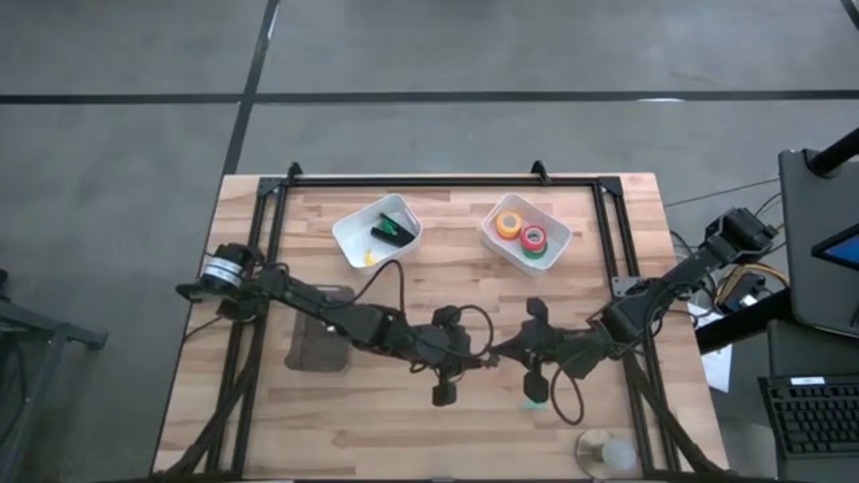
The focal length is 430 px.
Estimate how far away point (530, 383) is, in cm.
74.2
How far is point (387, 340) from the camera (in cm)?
70.8
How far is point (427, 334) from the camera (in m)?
0.682
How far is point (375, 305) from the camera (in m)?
0.740
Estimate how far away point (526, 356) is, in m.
0.789
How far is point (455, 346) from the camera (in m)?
0.723
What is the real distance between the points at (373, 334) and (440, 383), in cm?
14.9
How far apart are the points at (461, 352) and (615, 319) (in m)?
0.261
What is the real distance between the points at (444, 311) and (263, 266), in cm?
34.6
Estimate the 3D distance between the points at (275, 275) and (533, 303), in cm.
47.1
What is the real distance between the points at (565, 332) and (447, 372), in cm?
22.4
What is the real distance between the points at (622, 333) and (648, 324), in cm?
4.4
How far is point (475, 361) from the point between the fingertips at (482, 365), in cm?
1.9
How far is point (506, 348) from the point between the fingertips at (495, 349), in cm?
2.2
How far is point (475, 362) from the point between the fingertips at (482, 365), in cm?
2.5
